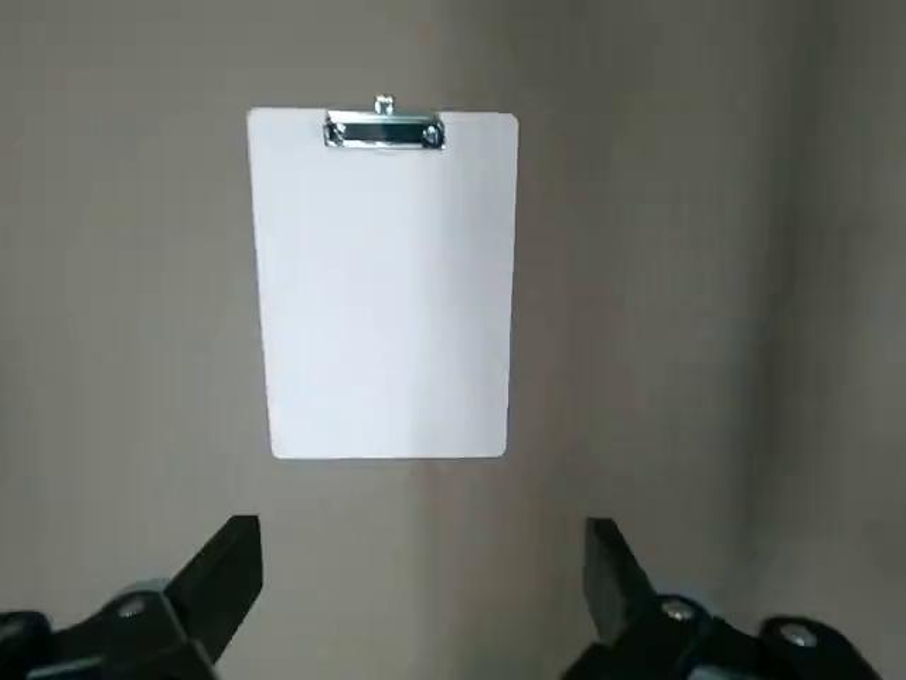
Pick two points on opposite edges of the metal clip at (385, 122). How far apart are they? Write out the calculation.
Actual size ≈ 9.6 cm
Opposite edges: (324, 121), (442, 123)
Size in the image = √((442 − 324)² + (123 − 121)²) = 118 px
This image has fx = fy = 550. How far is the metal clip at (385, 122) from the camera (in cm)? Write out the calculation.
Distance from the camera = focal length × actual size / size in the image = 550 × 9.6 / 118 = 44.7 cm
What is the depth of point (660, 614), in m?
0.094
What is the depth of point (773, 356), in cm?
52.1
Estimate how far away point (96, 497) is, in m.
0.518
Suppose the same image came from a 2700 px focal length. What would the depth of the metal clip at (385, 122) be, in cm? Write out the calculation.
Distance from the camera = focal length × actual size / size in the image = 2700 × 9.6 / 118 = 219.7 cm
